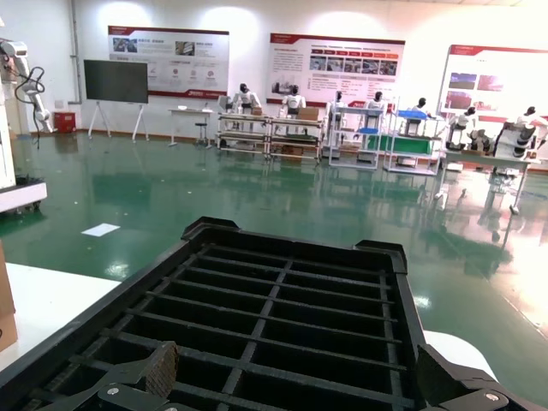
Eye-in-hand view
[INFO] pixel x=89, y=104 depth value: 22.4 ft
[INFO] closer to camera (pixel x=119, y=277 vs pixel x=398, y=20): Pixel x=119, y=277
[INFO] depth to pixel x=137, y=38: 21.6 ft
[INFO] pixel x=451, y=303 camera depth: 6.7 ft
